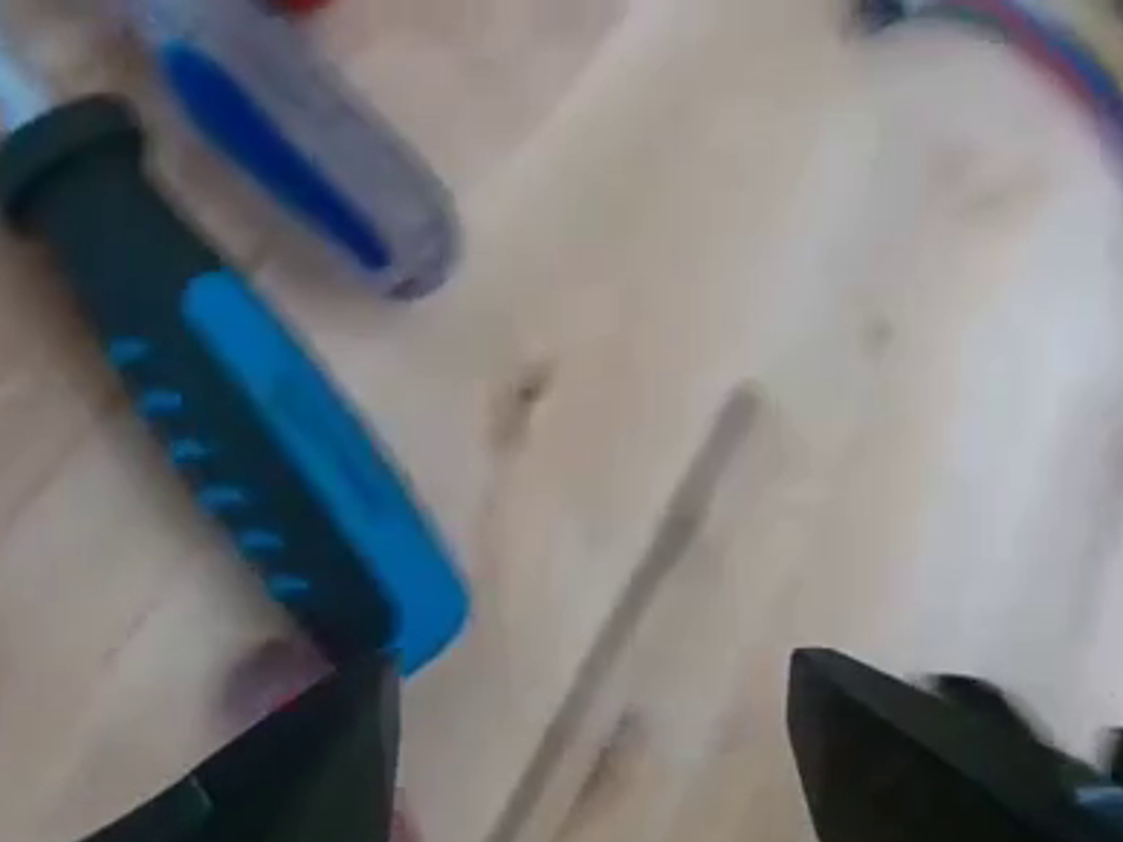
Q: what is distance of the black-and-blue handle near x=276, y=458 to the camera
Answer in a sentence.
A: The estimated depth of the black-and-blue handle near x=276, y=458 from the camera is 16.5 cm.
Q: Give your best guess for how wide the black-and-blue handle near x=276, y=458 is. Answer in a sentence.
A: The width of the black-and-blue handle near x=276, y=458 is 3.0 cm.
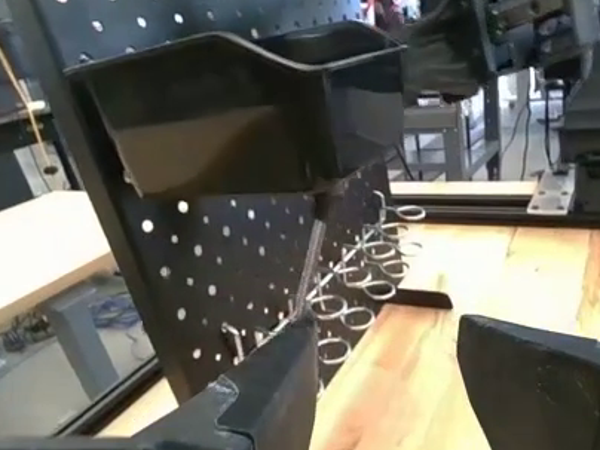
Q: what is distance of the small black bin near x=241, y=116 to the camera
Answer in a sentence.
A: The estimated depth of the small black bin near x=241, y=116 from the camera is 15.3 cm.
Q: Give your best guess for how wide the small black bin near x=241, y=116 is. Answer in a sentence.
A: The width of the small black bin near x=241, y=116 is 5.1 cm.
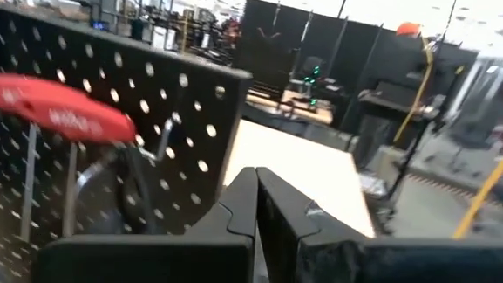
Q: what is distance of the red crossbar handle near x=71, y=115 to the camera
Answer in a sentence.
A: The estimated depth of the red crossbar handle near x=71, y=115 from the camera is 17.7 cm.
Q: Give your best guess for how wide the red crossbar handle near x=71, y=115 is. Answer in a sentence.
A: The width of the red crossbar handle near x=71, y=115 is 2.7 cm.
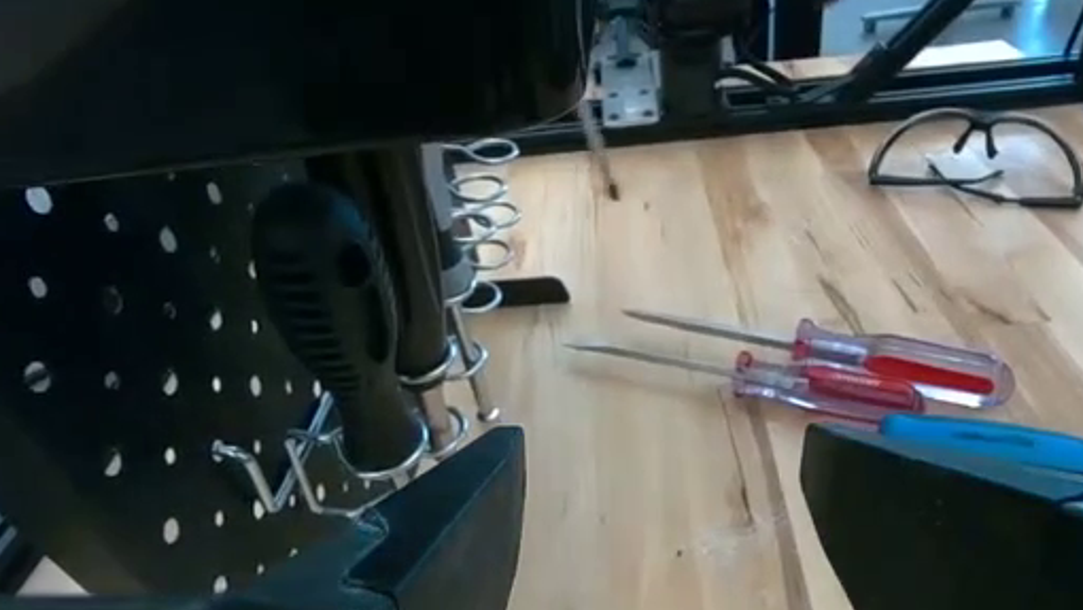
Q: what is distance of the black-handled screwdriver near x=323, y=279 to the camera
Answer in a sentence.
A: The estimated depth of the black-handled screwdriver near x=323, y=279 from the camera is 15.0 cm.
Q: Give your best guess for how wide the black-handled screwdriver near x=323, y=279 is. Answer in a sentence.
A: The width of the black-handled screwdriver near x=323, y=279 is 2.6 cm.
